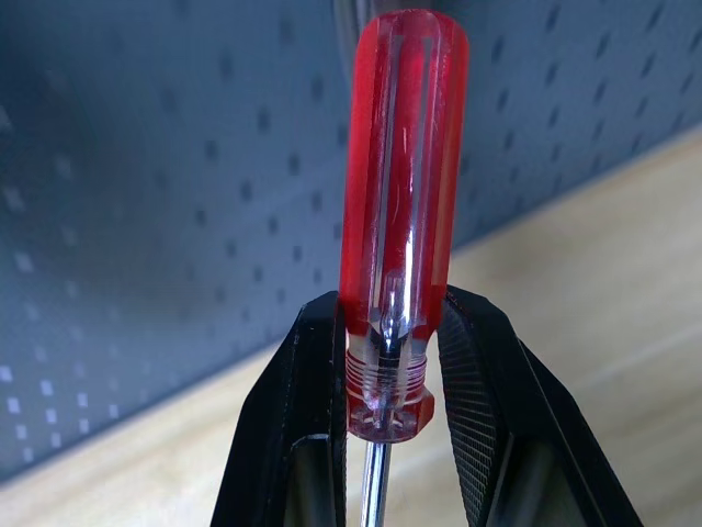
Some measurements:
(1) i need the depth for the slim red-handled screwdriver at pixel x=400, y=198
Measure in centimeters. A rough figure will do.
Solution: 8 cm
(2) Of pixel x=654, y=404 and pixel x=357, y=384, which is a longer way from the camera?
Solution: pixel x=654, y=404
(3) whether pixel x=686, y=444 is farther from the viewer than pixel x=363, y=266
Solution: yes
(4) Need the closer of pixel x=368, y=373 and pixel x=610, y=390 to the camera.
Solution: pixel x=368, y=373
